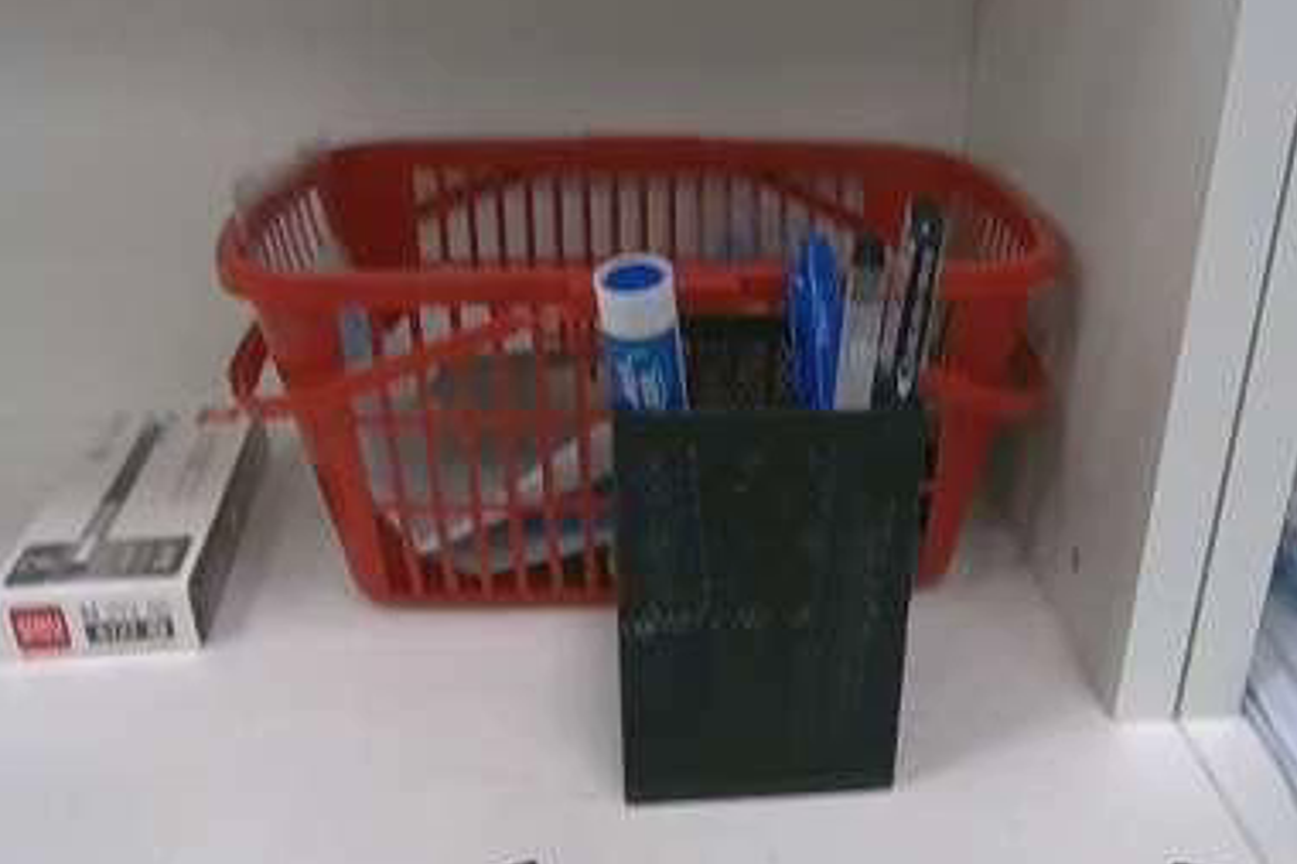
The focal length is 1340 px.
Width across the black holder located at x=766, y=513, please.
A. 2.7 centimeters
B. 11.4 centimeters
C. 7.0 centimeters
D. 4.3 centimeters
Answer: C
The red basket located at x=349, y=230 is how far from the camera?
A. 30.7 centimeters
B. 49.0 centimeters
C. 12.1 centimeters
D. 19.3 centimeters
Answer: B
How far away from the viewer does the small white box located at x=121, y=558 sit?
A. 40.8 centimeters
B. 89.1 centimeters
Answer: A
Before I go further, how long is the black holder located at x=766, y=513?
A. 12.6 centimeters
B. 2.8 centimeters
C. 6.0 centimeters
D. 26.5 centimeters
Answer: A
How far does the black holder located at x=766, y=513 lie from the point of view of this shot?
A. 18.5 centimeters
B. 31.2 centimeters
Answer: B
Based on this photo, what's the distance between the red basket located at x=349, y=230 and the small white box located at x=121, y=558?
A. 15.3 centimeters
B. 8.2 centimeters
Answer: A
